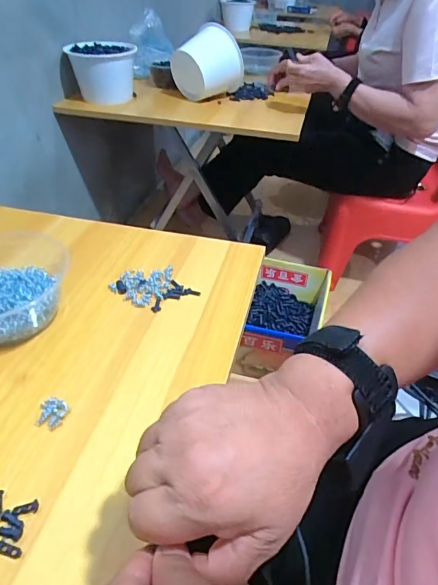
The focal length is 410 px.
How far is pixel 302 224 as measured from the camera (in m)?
1.465

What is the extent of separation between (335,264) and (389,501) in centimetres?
87.1

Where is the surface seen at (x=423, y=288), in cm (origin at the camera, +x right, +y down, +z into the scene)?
(14.1, -0.3, 27.4)

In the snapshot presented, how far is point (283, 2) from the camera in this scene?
84.43 inches

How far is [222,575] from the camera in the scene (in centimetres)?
20.7

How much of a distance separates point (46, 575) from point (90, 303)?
0.843ft

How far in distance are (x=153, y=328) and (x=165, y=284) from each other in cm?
6.5

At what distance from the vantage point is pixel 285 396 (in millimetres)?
243

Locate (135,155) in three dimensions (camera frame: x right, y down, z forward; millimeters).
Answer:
(-281, -460, 1360)

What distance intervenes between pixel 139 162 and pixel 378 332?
4.184 feet

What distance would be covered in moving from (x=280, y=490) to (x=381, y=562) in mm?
98

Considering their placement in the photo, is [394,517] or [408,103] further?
[408,103]

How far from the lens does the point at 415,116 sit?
2.715 ft

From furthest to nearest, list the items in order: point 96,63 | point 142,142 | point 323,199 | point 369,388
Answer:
point 323,199
point 142,142
point 96,63
point 369,388

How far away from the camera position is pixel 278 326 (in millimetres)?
1015

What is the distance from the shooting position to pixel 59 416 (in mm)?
355

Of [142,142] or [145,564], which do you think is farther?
[142,142]

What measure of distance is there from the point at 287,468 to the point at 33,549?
0.189m

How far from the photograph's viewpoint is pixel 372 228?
1.054m

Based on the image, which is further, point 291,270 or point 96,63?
point 291,270

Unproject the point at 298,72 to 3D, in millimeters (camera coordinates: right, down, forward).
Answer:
(175, -483, 861)

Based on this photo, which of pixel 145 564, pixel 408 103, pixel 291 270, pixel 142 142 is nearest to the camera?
pixel 145 564

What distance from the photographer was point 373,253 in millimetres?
1359
